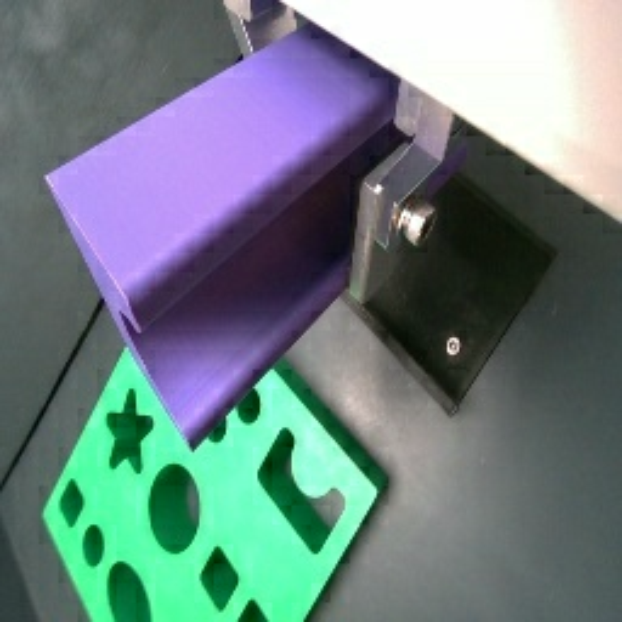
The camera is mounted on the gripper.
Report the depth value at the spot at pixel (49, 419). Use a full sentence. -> The depth of the spot at pixel (49, 419) is 43.9 cm.
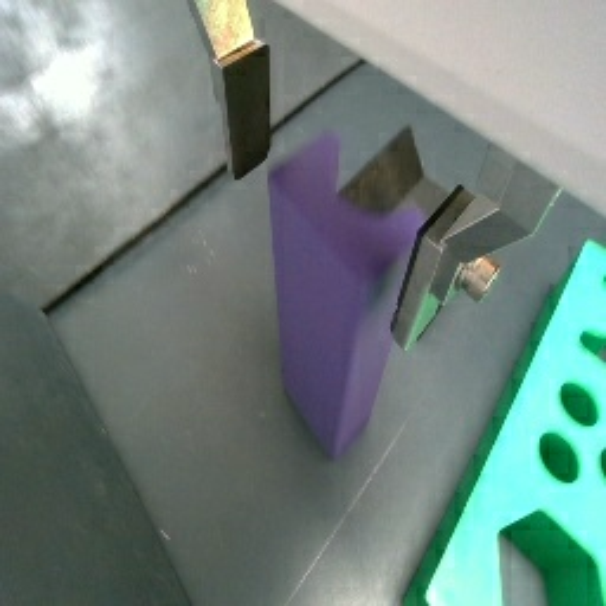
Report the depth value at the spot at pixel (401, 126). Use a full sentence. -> The depth of the spot at pixel (401, 126) is 40.8 cm.
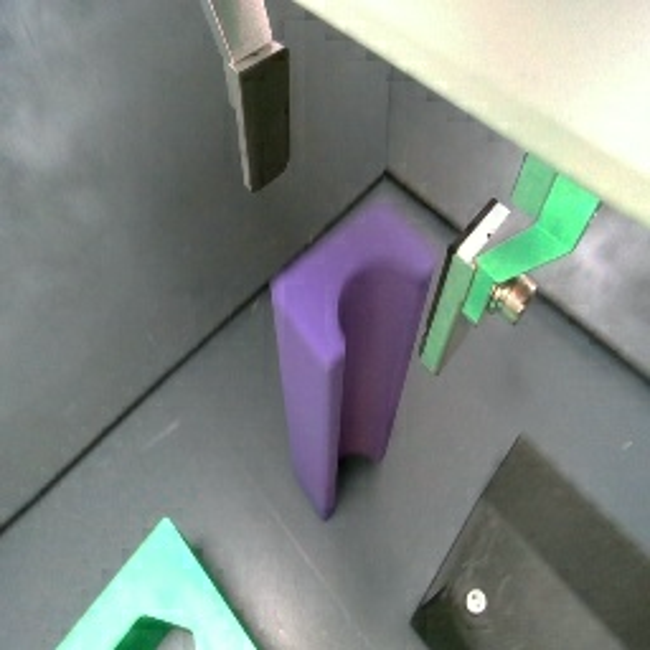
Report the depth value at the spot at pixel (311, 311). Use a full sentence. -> The depth of the spot at pixel (311, 311) is 14.8 cm.
